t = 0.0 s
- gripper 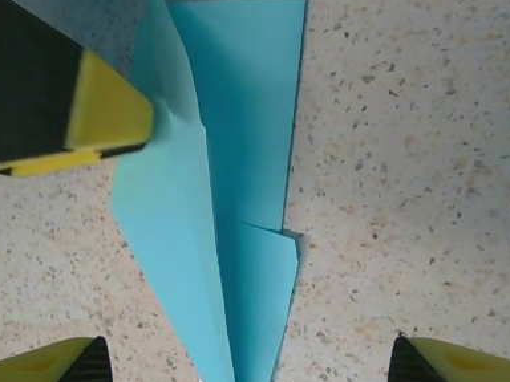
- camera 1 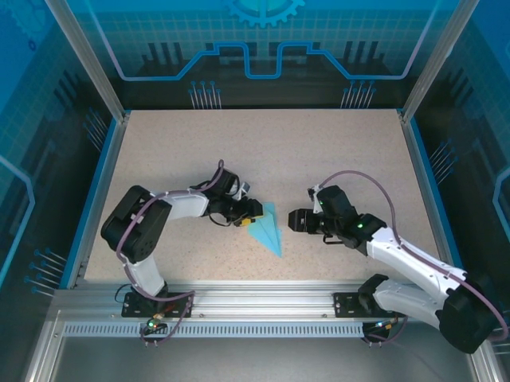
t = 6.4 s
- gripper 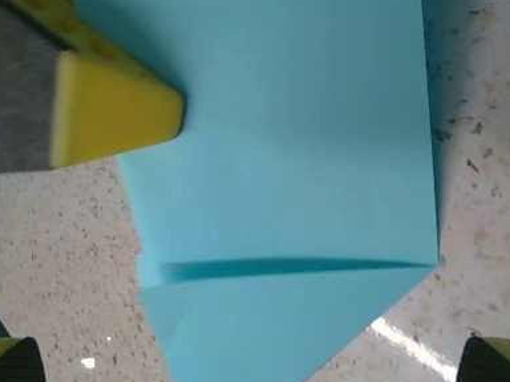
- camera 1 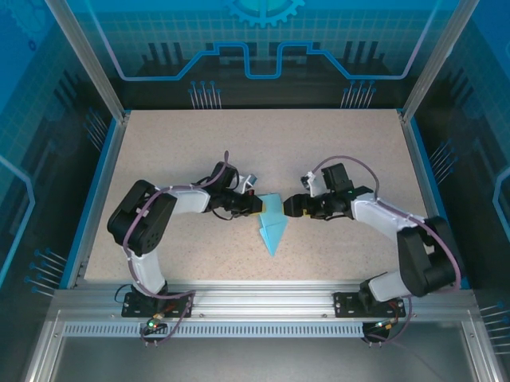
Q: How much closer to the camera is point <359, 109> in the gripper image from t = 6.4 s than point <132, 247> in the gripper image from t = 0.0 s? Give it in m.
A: 0.109 m
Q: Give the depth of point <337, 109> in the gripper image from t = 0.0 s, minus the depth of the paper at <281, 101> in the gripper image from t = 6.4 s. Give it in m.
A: 0.059 m
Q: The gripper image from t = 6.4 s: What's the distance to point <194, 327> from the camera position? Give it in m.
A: 0.189 m
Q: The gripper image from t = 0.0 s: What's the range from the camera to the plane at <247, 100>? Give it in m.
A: 0.229 m
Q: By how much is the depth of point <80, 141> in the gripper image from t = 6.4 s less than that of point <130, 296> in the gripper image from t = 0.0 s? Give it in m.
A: 0.110 m
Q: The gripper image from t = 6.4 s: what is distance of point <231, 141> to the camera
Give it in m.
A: 0.157 m
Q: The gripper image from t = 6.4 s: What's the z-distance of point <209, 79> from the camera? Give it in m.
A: 0.151 m
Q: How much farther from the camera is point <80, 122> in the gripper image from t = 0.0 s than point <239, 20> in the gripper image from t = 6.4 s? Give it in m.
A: 0.029 m
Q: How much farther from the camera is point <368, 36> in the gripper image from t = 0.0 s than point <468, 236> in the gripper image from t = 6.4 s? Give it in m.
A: 0.058 m
